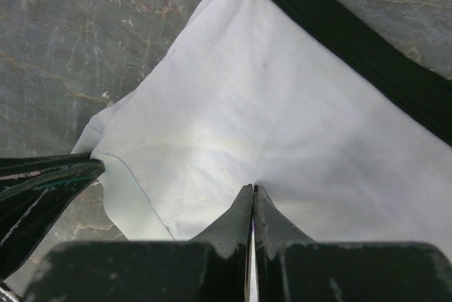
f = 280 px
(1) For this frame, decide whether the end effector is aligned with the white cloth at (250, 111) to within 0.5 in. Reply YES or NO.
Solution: NO
